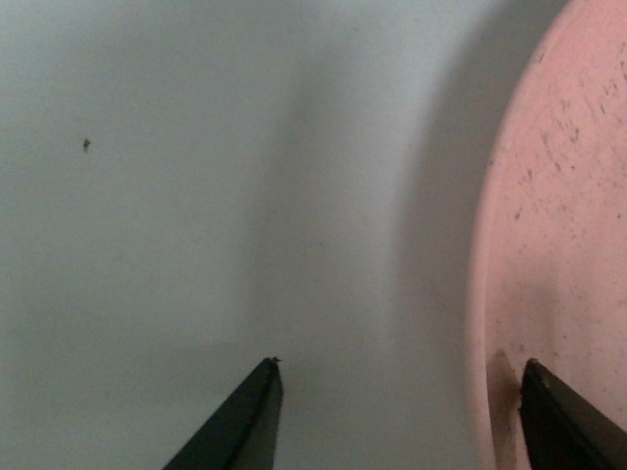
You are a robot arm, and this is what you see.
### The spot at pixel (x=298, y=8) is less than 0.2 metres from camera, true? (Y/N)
Y

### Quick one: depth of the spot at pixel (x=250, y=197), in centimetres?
approximately 11.4 centimetres

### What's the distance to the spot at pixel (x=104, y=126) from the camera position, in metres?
approximately 0.115 metres

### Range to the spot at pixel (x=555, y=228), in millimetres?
approximately 112 millimetres

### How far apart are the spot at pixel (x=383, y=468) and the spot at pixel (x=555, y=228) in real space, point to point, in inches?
approximately 2.6 inches

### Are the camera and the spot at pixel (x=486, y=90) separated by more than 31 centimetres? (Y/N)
N

